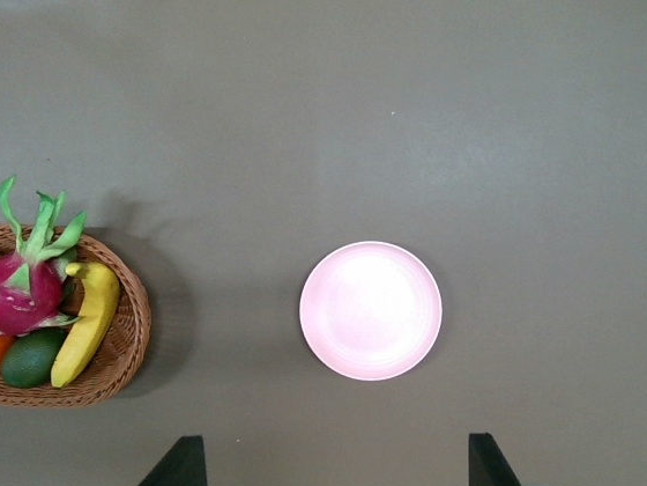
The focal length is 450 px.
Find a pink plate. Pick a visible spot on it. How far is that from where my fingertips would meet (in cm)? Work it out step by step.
Where the fingertips would meet: pixel (337, 442), depth ≈ 16.4 cm
Pink plate: pixel (371, 310), depth ≈ 63.1 cm
Ahead = object depth - fingertip depth = 63.1 - 16.4 = 46.7 cm
Right of the fingertips ≈ 1.8 cm
Down from the fingertips ≈ -1.6 cm
Total distance = √(ahead² + right² + down²) = √(46.7² + 1.8² + (-1.6)²) = 46.8 cm
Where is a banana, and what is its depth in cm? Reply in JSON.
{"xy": [84, 324], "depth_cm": 59.7}
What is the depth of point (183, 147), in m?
0.613
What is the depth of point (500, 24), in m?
0.584
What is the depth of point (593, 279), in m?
0.631
